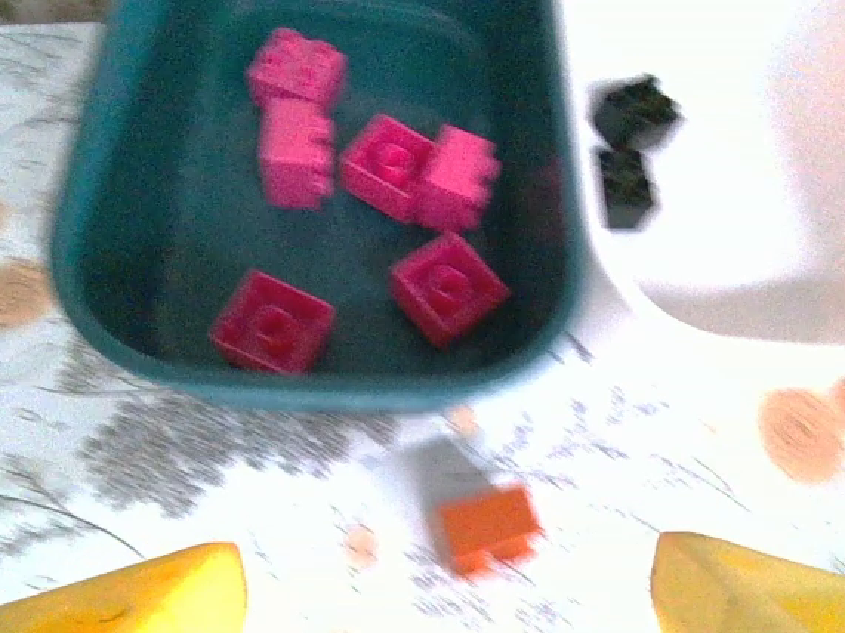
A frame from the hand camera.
(1) Please estimate how far the teal tray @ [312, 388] lies ahead of the gripper tips along its pointing axis.
Options: 6.0 inches | 4.1 inches | 1.9 inches | 2.8 inches
Solution: 2.8 inches
(2) I need to center on the teal tray. Shift left or right?
Options: right | left
Solution: left
